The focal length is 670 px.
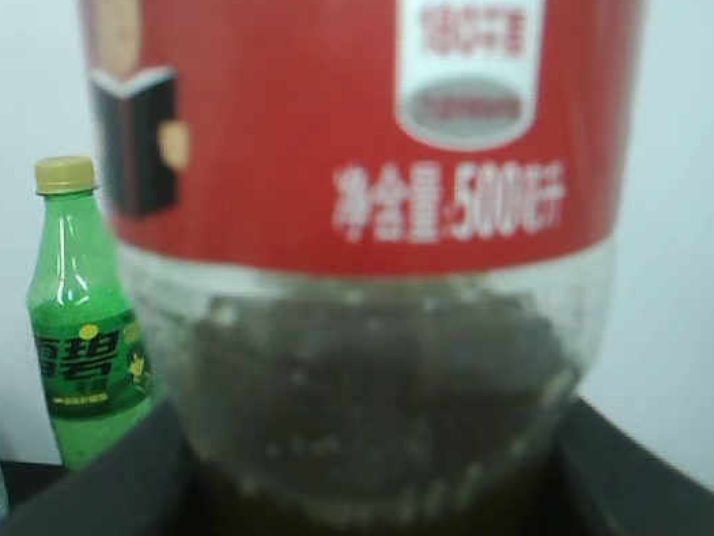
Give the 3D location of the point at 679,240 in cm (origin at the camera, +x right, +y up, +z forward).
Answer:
(21.2, 1.8, 43.6)

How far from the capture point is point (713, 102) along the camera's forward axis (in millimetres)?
400

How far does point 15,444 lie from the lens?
0.577m

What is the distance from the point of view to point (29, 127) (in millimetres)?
477

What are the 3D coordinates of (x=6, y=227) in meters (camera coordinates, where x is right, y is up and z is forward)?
(-0.261, 0.030, 0.508)

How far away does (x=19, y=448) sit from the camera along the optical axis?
1.893ft

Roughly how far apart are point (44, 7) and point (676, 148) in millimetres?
422

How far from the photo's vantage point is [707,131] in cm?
40.7

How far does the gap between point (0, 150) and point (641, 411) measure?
498mm

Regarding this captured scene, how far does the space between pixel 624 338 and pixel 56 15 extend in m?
0.444

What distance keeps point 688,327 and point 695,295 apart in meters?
0.024

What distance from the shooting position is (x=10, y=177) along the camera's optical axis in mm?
493

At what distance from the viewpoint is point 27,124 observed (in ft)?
1.565

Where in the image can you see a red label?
(362,143)

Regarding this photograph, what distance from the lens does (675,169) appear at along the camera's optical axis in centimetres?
41.9
